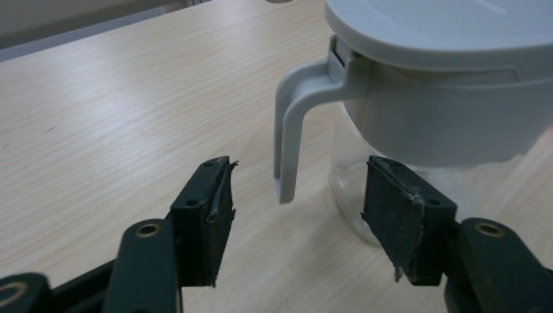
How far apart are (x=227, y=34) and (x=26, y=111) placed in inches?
8.92

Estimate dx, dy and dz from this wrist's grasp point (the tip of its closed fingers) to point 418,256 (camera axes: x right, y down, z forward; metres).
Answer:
(0.025, 0.017, -0.044)

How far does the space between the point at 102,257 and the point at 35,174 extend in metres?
0.100

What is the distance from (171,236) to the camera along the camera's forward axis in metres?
0.065

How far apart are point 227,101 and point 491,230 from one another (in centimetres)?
22.7

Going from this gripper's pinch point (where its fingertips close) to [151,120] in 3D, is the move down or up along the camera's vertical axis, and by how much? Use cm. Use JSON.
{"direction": "up", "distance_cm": 3.8}

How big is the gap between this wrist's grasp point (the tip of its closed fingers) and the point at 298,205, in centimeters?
6.7

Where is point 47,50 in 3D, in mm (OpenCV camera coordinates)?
(-285, -133, 350)

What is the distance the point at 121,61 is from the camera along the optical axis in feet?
1.051

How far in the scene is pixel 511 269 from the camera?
0.172ft

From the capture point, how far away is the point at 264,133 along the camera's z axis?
0.739 ft

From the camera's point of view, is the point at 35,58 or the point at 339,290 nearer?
the point at 339,290

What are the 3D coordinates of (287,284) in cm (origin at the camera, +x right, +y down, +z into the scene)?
(0.6, 6.5, 14.4)

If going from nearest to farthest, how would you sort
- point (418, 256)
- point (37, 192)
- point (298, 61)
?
point (418, 256)
point (37, 192)
point (298, 61)

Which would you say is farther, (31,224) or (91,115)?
(91,115)

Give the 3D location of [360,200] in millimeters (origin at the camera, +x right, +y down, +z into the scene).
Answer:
(53, 27, 178)

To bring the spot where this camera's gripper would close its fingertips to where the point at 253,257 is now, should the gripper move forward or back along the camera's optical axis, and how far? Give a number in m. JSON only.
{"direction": "forward", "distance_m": 0.041}

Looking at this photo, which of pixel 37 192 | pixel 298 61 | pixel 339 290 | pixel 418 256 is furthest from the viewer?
pixel 298 61

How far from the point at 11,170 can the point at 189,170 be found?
135mm

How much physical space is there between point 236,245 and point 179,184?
0.062 meters

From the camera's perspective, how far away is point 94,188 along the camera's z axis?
19.2 cm

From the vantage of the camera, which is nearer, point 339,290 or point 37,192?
point 339,290

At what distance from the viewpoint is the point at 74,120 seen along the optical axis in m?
0.246

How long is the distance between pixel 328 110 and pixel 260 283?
0.153 m

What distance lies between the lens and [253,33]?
359mm

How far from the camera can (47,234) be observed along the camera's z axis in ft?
0.556

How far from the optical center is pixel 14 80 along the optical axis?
300mm
